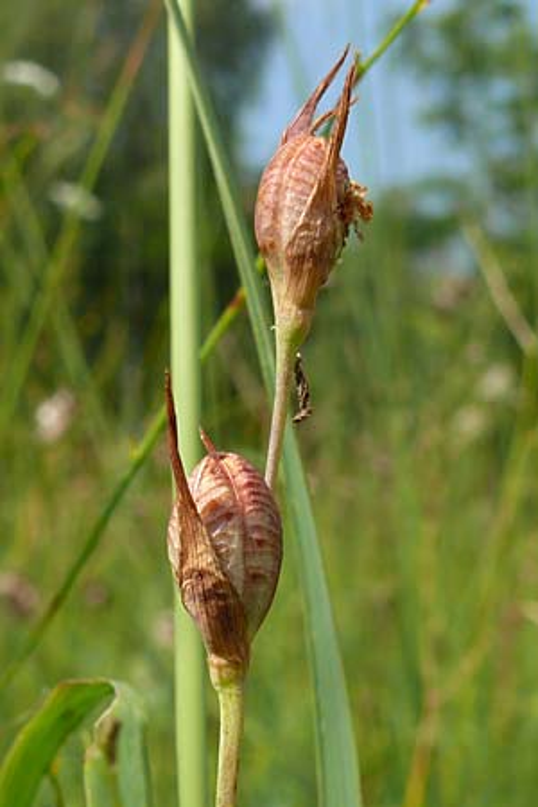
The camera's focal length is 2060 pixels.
> open gripper how much for the brown seed capsule at 225,549 (millimetres)?
10 mm
> What's the overall length of the brown seed capsule at 225,549 (millimetres)?
27 mm
> What's the distance from my viewpoint to the brown seed capsule at 225,549 (millimetres)?
183 mm
